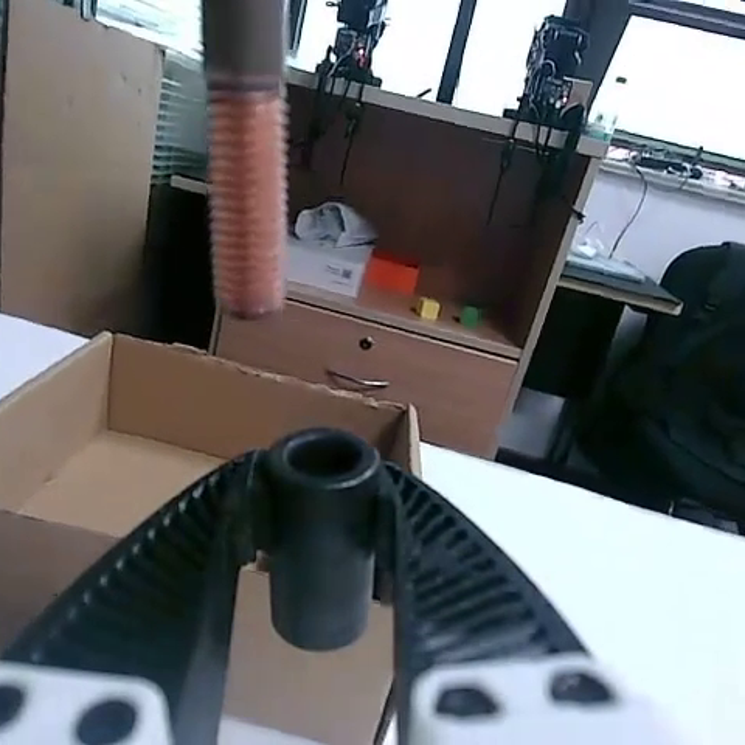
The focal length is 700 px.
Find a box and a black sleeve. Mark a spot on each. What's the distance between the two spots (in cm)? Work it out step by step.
Box: pixel (162, 410), depth ≈ 32.6 cm
Black sleeve: pixel (318, 567), depth ≈ 11.8 cm
Gap in the image plane ≈ 7.6 cm
Depth gap = 32.6 − 11.8 = 20.8 cm
Straight-line distance = √(gap in the image plane² + depth gap²) = √(7.6² + 20.8²) = 22.1 cm
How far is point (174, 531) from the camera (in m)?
0.106
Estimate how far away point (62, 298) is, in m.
1.074
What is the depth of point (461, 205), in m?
1.188
